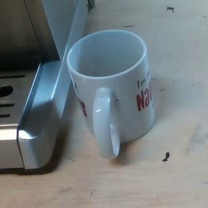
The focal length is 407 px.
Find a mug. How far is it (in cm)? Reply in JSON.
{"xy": [114, 92], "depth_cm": 39.8}
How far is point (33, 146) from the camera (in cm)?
40.8
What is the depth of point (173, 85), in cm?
51.4
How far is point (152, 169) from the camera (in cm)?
42.7
